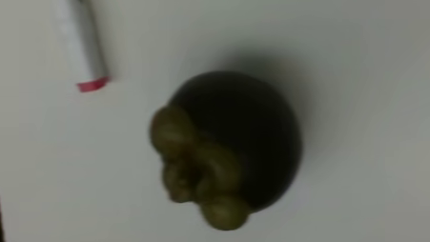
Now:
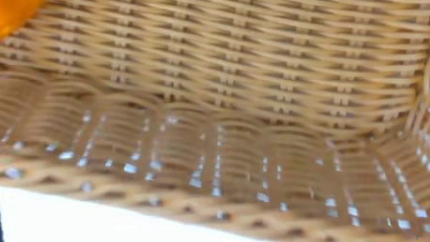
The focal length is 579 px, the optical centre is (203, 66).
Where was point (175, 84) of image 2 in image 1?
out of view
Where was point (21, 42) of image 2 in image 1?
out of view
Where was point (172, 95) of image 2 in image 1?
out of view
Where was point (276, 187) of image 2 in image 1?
out of view
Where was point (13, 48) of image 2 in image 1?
out of view
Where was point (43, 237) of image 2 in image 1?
out of view
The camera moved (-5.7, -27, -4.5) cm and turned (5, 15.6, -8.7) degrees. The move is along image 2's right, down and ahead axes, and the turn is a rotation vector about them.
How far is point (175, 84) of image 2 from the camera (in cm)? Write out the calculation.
Same point in image 1: out of view, so can't triangulate
Estimated depth: about 26.7 cm
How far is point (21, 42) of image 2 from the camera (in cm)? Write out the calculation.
Same point in image 1: out of view, so can't triangulate
Estimated depth: about 26.5 cm
